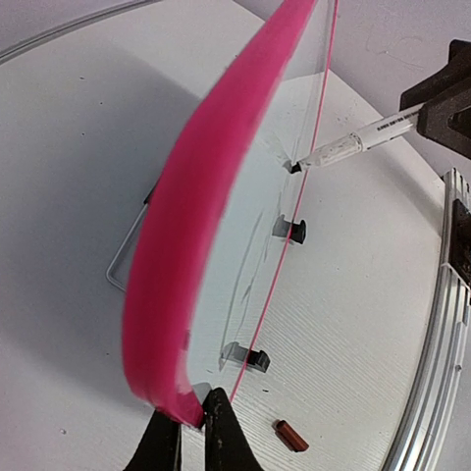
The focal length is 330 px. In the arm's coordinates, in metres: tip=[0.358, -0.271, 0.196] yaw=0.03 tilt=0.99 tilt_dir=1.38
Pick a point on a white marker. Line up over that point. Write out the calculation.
White marker: pixel (389, 128)
Where the gripper would land: (124, 396)
Gap right in the image ~ 0.072 m
Gap up in the image ~ 0.099 m
Image right, in the arm's axes = (cos(yaw), sin(yaw)) = (cos(0.03), sin(0.03)) = (1.000, 0.030)
Image up, in the arm's axes = (-sin(yaw), cos(yaw)) = (-0.030, 1.000)
Move = gap right * image right + gap up * image up = 0.072 * (1.000, 0.030) + 0.099 * (-0.030, 1.000) = (0.069, 0.101) m
Target = tip + move = (0.358, -0.271) + (0.069, 0.101) = (0.427, -0.170) m
Distance to move = sqrt(0.069**2 + 0.101**2) = 0.122 m
Lined up before the move (within 0.02 m)? 0.122 >= 0.02, so no
